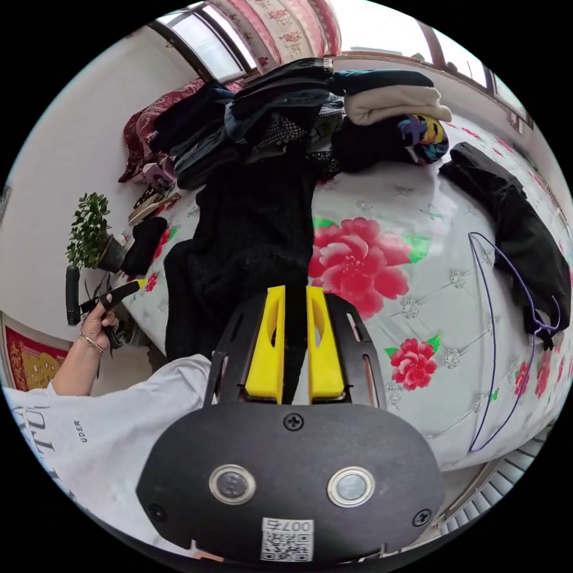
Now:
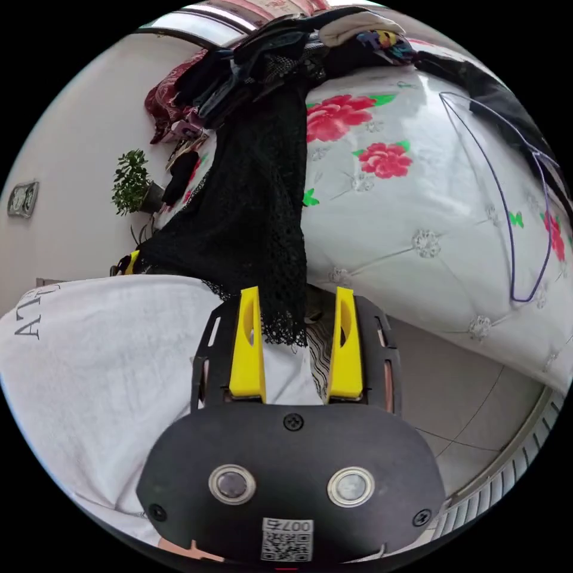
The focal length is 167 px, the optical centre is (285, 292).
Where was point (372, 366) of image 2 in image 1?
on the gripper
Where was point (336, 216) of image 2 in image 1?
hidden
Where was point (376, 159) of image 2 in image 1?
[406, 365]
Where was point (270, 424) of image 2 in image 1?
on the gripper
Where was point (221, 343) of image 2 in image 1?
on the gripper
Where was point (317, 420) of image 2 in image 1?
on the gripper
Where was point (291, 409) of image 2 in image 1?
on the gripper
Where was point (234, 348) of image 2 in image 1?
moved
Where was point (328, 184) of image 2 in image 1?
hidden
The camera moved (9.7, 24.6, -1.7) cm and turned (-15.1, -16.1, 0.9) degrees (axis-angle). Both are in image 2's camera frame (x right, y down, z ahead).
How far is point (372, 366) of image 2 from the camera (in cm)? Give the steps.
Match in image 1: it moves with the camera, so can't triangulate
Estimated depth ≈ 6.3 cm
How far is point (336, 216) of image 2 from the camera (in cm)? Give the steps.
Match in image 1: hidden, so can't triangulate
Estimated depth ≈ 20.3 cm
